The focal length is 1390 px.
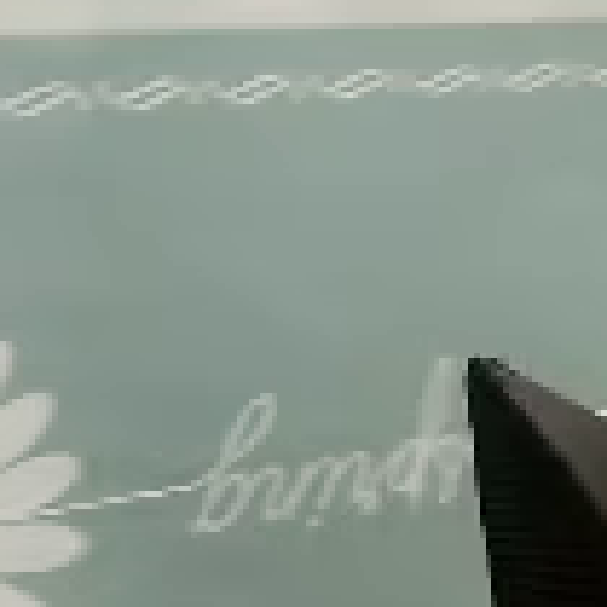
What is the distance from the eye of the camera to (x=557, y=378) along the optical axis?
460 millimetres

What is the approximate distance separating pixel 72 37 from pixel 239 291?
0.088 metres

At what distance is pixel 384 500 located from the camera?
42.9cm

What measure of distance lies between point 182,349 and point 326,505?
0.215ft

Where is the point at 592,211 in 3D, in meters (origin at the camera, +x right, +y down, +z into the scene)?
(0.096, -0.031, 0.468)

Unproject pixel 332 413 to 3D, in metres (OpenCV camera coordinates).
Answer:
(0.008, 0.033, 0.422)

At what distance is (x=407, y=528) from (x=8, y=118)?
0.173 metres

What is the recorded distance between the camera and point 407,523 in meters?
0.433

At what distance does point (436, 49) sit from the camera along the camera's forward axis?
0.440 metres

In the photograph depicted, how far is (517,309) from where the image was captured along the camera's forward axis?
17.84 inches

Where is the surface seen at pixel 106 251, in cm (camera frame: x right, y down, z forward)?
(-5.5, -1.5, 38.9)

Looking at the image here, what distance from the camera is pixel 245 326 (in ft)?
1.342

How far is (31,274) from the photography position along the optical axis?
379mm

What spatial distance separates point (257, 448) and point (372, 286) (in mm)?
62

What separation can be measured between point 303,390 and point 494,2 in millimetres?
142

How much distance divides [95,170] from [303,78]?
7.3 centimetres

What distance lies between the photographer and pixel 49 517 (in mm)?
381

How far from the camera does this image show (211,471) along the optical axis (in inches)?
15.87
